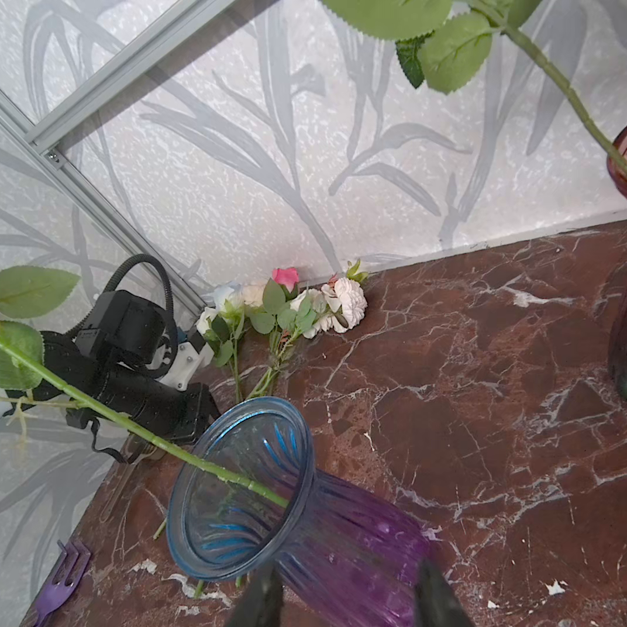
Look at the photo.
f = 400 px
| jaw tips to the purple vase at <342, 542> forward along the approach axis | 12 cm. |
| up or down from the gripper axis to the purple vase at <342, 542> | Down. |
